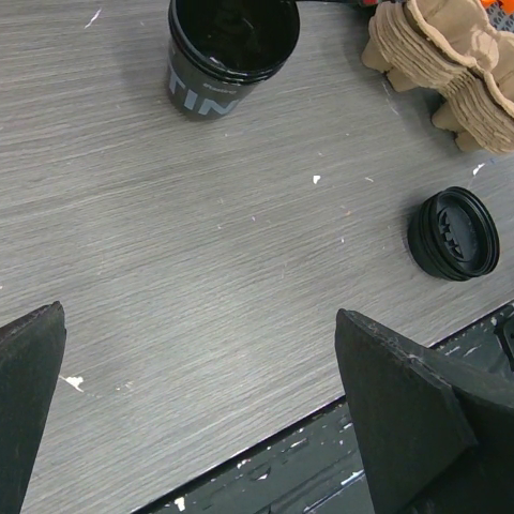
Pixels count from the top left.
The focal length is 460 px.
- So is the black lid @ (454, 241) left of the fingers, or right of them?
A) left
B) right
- B) right
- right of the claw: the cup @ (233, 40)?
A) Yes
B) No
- A) Yes
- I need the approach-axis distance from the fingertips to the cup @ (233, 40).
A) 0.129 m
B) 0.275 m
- B) 0.275 m
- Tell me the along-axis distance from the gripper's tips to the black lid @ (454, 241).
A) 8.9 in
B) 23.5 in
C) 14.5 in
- A) 8.9 in
